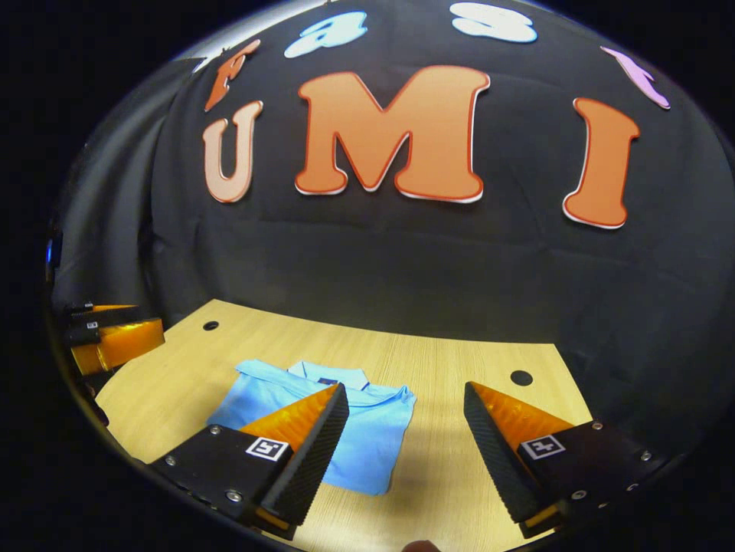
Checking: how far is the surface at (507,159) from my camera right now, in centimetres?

The depth is 32.2 centimetres.

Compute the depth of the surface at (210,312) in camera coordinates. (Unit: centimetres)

Approximately 68.1 centimetres.

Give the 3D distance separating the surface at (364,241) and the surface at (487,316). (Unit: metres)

About 0.329 metres, straight-line.

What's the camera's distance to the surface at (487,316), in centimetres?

About 49.8 centimetres from the camera.

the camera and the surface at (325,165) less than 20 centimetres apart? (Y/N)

N.

